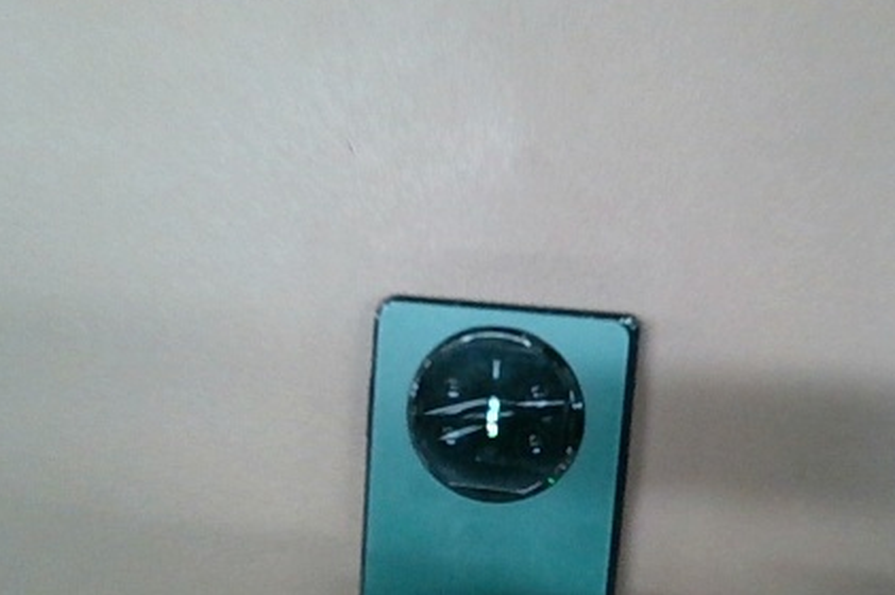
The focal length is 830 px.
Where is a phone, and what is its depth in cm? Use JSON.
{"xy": [500, 402], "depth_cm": 21.7}
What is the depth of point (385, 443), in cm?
22.4
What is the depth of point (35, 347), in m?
0.247
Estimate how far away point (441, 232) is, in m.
0.229
